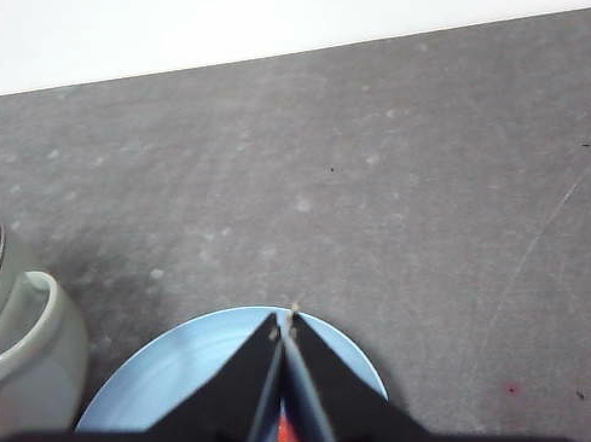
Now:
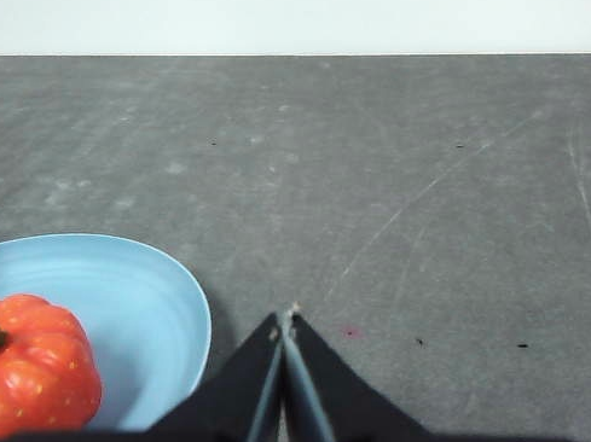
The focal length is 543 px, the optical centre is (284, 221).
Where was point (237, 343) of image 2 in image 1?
[408, 405]
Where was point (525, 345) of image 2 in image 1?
out of view
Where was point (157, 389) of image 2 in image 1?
out of view
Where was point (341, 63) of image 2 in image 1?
[438, 41]
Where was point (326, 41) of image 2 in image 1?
[419, 18]
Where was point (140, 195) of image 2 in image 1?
[280, 240]
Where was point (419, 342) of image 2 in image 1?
[581, 396]
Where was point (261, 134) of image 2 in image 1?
[376, 152]
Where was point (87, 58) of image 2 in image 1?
[186, 72]
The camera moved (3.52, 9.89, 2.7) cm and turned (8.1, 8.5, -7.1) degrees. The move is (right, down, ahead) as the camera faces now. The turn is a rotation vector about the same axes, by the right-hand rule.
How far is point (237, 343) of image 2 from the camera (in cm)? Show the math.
Same point in image 1: (408, 405)
Lens distortion: small
Without the rotation = (408, 405) rotated by (-8.1, -8.5, 7.1) degrees = (301, 500)
Shift in y = 500 - 343 = 157 px
Pixels from centre = 500 - 221 = 279 px
Depth = (focal length * move down - pixels from centre * move ahead) / shift = (543 * 9.89 - 279 * 2.7) / 157 = (5370.27 - 753.3) / 157 = 4616.97 / 157 = 29.4 cm
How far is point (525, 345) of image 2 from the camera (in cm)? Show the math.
Same point in image 1: out of view, so can't triangulate
Estimated depth: about 28.5 cm
